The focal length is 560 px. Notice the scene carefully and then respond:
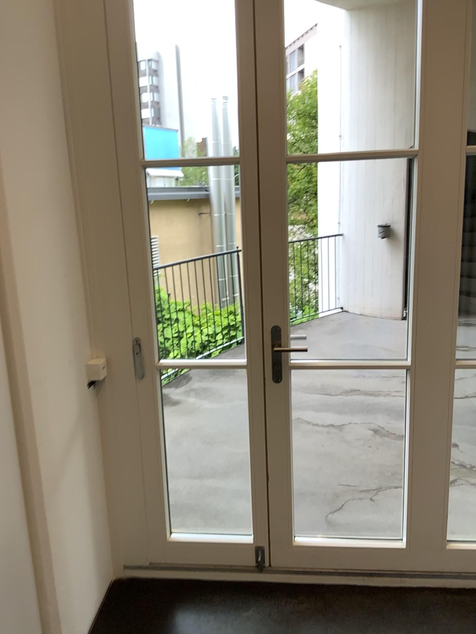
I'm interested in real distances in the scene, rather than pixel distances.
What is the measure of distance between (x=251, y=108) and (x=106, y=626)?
2.01 m

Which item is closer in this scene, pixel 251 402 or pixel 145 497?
pixel 251 402

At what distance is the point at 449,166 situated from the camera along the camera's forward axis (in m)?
1.95

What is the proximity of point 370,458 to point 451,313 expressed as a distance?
5.07 ft

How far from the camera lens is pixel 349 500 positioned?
291 centimetres

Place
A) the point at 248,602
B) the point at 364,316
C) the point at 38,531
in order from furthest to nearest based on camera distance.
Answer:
the point at 364,316, the point at 248,602, the point at 38,531

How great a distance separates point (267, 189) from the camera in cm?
204

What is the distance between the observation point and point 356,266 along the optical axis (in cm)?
477

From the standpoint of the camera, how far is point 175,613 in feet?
7.25

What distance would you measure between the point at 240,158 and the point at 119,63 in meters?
0.54

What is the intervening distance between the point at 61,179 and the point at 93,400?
2.83 feet

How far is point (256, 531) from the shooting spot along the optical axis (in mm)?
2365

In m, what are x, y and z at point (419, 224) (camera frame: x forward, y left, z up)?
(1.99, -0.65, 0.33)

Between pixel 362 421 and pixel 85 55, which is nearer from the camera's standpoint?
pixel 85 55

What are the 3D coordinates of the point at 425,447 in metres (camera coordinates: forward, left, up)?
(2.18, -0.73, -0.51)

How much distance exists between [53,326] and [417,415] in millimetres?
1383

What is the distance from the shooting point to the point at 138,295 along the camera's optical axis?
2183 millimetres

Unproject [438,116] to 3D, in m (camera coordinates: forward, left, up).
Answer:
(1.93, -0.69, 0.69)

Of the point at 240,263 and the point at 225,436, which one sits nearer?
the point at 240,263

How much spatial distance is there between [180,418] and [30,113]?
247 cm

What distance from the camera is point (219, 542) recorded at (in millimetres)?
2394

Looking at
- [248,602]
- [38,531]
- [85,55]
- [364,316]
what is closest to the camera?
[38,531]

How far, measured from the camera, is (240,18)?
1.93 m
